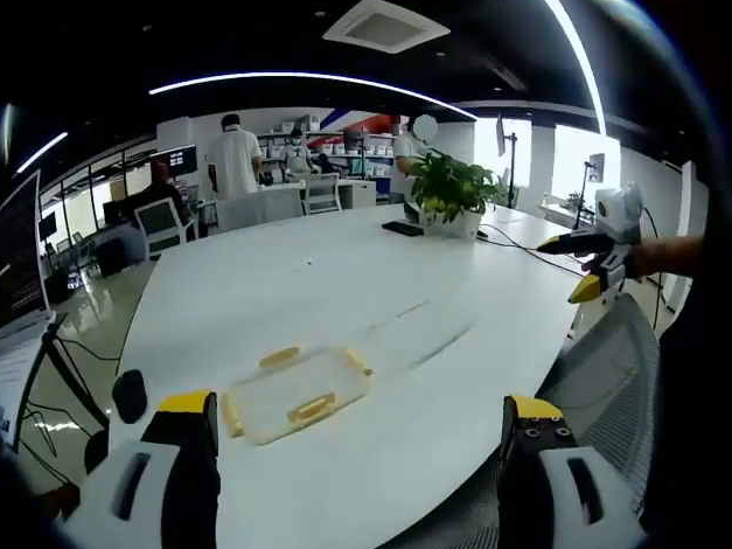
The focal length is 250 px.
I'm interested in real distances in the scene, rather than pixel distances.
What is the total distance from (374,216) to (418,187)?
331 mm

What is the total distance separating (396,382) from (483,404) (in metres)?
0.125

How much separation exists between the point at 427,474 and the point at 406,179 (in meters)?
1.797

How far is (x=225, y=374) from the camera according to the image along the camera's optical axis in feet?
0.980

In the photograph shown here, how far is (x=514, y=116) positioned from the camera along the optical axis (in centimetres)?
434.4

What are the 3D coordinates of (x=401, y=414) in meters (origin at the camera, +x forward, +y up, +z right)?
(0.260, -0.167, 0.043)

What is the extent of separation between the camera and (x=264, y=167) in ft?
16.489

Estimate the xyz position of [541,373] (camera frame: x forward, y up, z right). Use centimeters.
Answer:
(29.7, -15.4, 28.1)

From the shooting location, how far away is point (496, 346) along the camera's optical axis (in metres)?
0.363

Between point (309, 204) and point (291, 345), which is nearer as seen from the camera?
point (291, 345)

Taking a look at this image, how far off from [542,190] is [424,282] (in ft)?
18.732

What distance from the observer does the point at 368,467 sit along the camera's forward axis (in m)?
0.196

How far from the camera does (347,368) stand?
1.077 ft

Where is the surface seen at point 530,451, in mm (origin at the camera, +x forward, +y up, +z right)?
(52, -59, 56)

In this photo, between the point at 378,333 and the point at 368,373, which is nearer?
the point at 368,373

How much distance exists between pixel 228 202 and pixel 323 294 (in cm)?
85.8

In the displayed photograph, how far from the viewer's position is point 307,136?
5298 mm

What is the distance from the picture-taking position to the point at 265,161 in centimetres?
500.9

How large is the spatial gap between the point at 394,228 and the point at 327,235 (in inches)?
10.33

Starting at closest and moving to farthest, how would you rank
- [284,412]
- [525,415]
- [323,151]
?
[525,415], [284,412], [323,151]

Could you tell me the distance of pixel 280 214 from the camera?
45.97 inches

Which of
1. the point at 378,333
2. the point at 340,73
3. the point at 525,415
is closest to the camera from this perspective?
the point at 525,415

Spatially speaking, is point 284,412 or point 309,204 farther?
point 309,204
